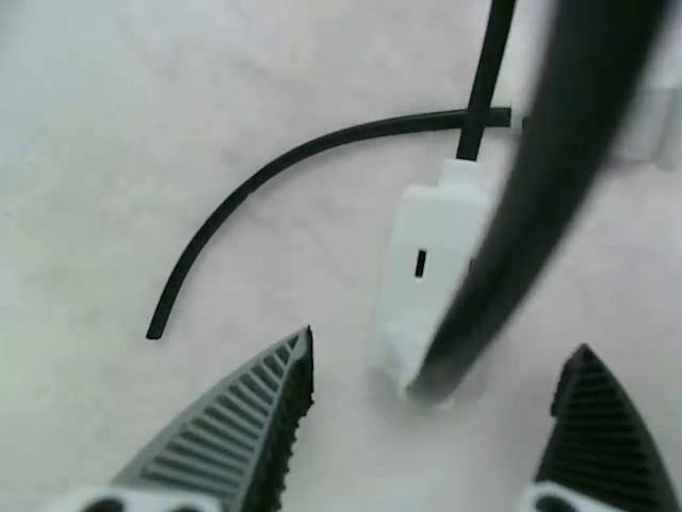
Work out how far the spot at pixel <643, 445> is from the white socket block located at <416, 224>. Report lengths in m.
0.062 m
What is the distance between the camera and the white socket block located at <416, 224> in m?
0.115 m
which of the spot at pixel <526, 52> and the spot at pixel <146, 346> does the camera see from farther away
The spot at pixel <146, 346>
